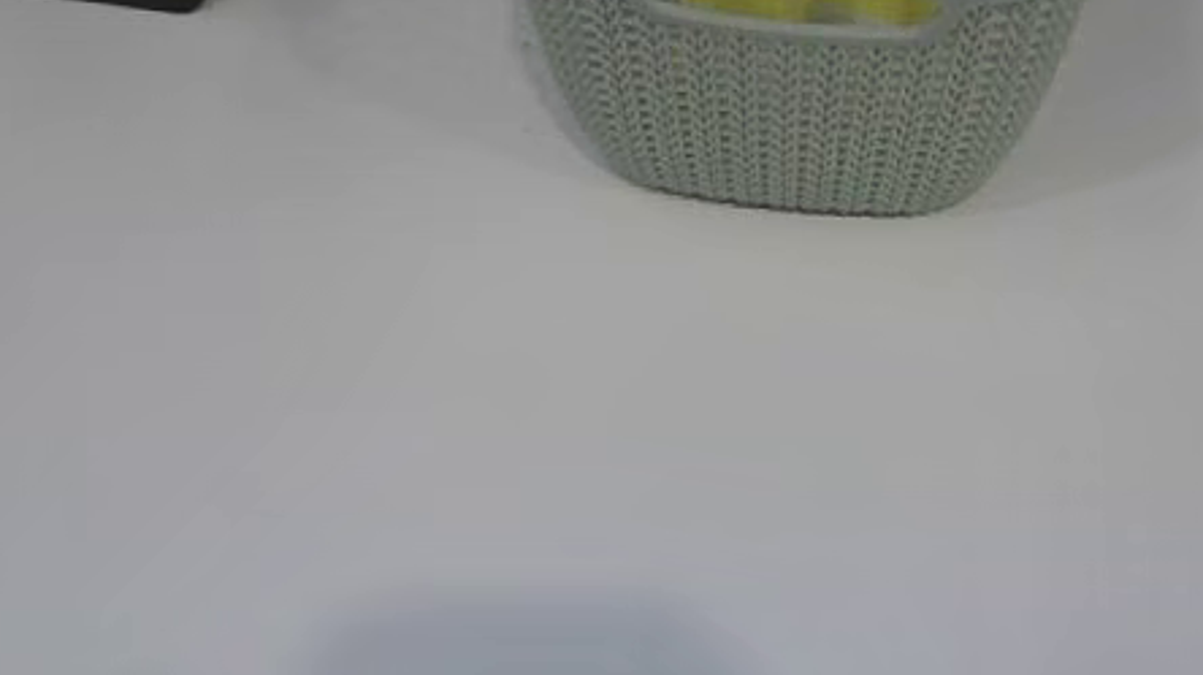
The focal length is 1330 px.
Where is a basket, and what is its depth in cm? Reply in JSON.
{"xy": [811, 52], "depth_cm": 31.7}
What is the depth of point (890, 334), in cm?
36.3
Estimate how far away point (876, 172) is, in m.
0.361
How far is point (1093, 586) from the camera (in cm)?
32.6
